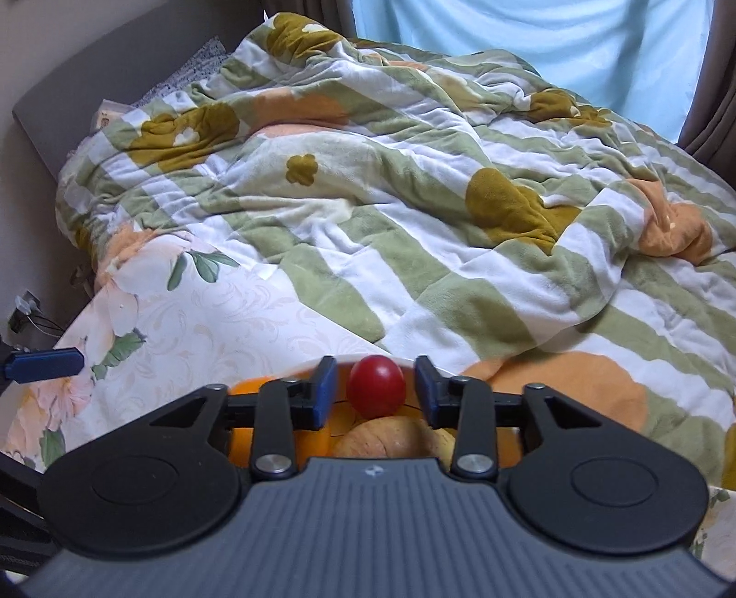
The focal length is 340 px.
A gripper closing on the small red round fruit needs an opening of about 0.9 in.
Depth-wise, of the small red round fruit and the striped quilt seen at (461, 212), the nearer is the small red round fruit.
